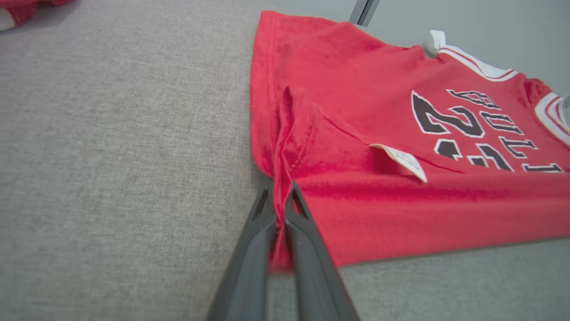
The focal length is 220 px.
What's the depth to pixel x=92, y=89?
13.1 centimeters
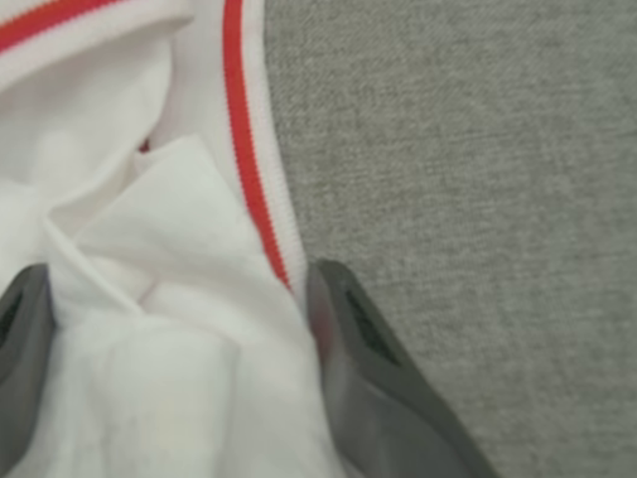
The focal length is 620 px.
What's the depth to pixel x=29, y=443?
7.8 centimeters
